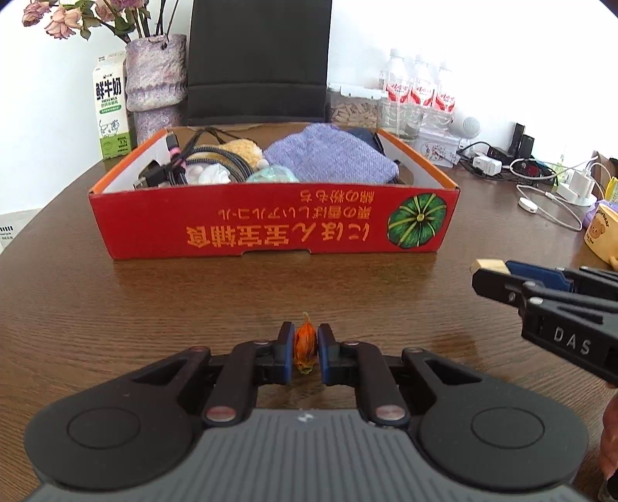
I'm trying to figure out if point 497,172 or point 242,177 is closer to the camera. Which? point 242,177
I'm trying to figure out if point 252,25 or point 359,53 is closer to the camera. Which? point 252,25
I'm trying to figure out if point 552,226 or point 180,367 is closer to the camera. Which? point 180,367
